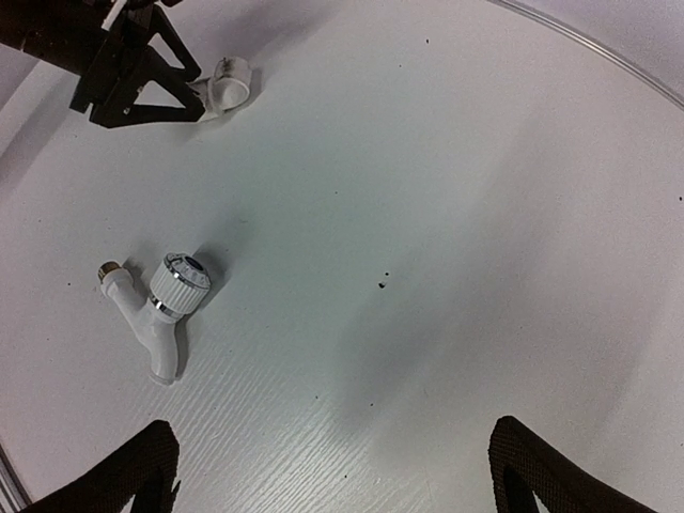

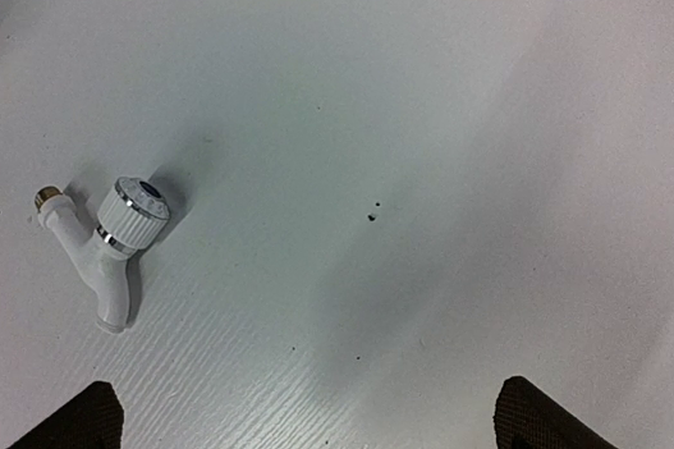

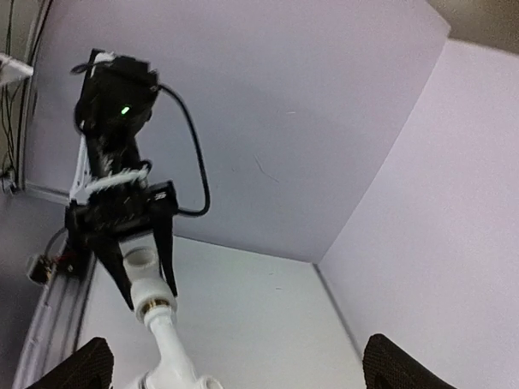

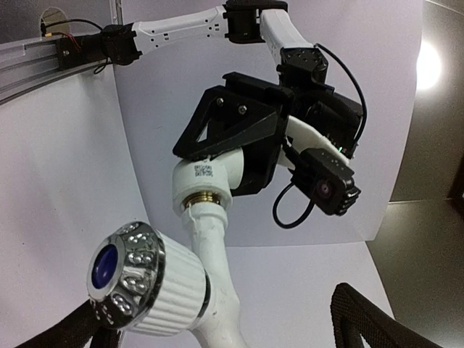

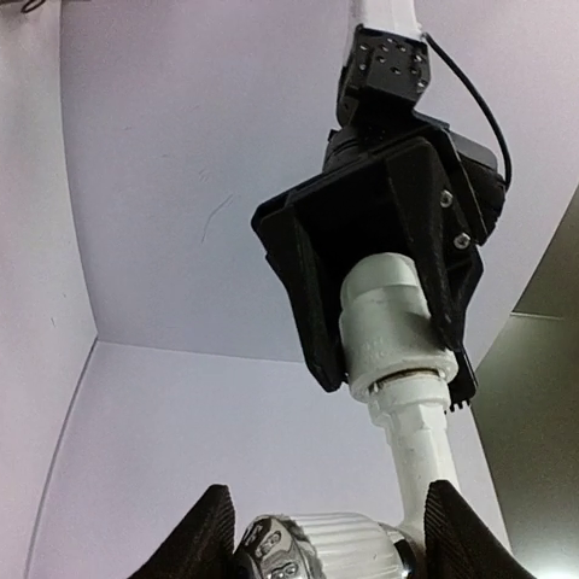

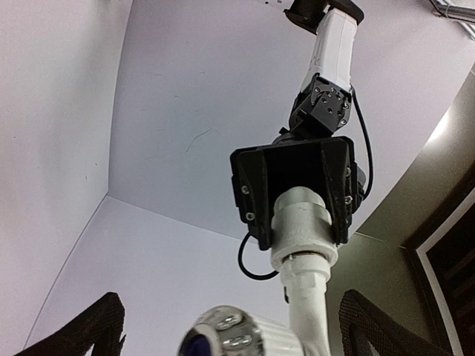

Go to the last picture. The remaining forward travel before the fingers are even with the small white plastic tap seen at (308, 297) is 0.9cm.
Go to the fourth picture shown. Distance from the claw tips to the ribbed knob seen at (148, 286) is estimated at 3.8cm.
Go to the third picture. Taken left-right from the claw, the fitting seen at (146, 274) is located 8.1cm to the left.
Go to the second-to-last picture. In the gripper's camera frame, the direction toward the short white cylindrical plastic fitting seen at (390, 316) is up.
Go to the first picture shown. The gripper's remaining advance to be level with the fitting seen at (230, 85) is 25.1cm.
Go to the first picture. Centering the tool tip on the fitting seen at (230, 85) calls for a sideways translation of 8.8cm to the left.
